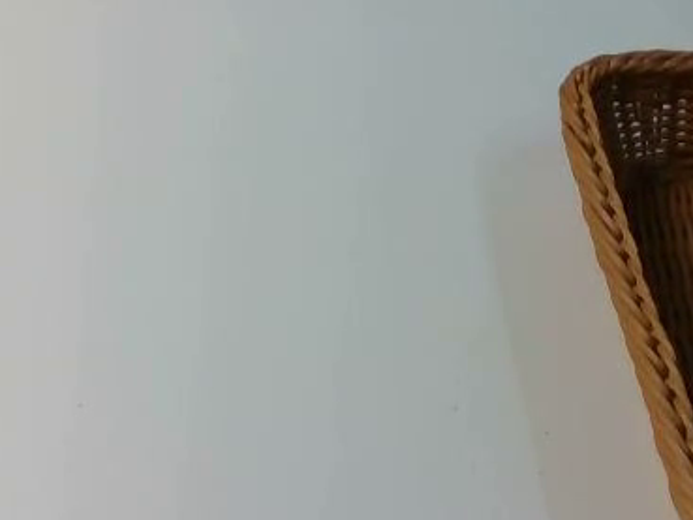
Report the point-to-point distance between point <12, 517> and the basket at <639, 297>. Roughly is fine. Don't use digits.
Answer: Two hundred sixty millimetres.
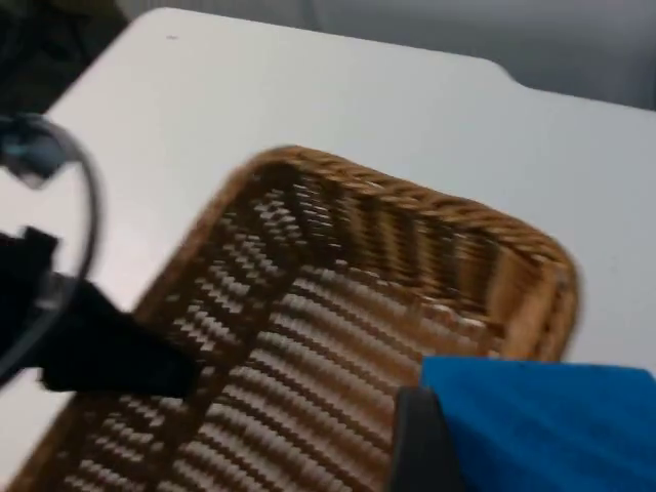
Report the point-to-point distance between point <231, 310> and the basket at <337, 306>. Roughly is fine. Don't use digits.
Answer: Eighty-six millimetres.
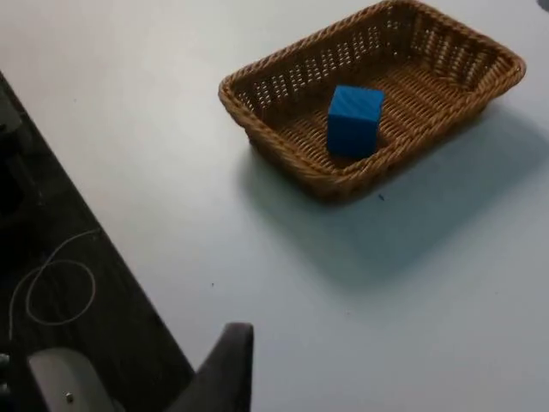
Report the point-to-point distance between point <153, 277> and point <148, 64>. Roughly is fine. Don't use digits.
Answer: Three hundred twenty-six millimetres.
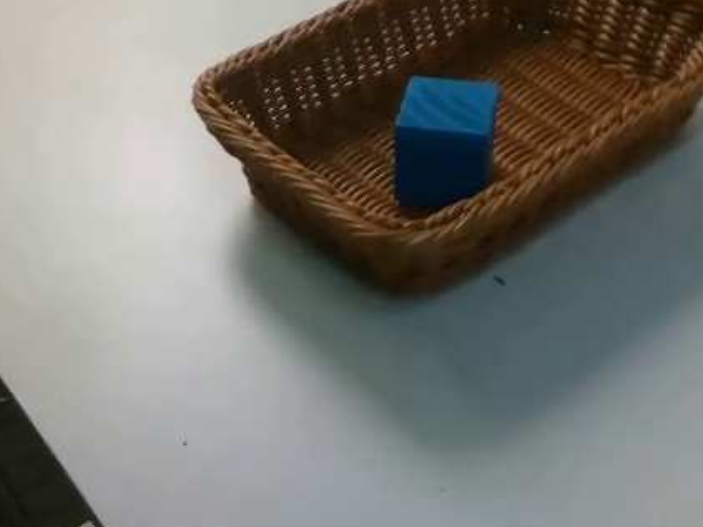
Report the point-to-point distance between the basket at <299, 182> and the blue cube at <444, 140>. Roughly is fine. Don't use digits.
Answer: Eighty-seven millimetres.
